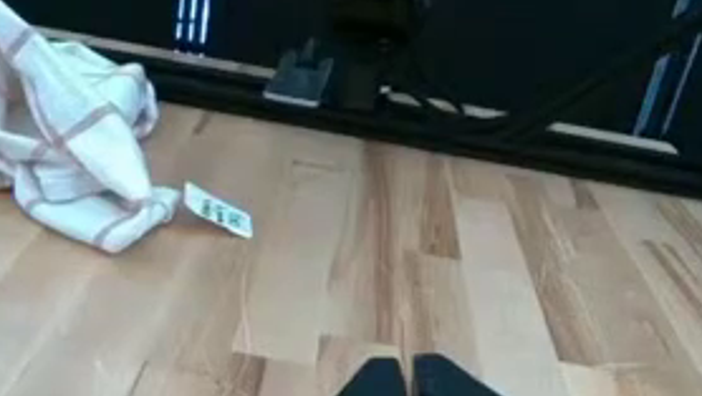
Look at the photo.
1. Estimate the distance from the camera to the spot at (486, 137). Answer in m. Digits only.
0.784
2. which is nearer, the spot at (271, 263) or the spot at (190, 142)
spot at (271, 263)
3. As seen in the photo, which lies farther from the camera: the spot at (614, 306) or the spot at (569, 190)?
spot at (569, 190)
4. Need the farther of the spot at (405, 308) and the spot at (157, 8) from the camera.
spot at (157, 8)
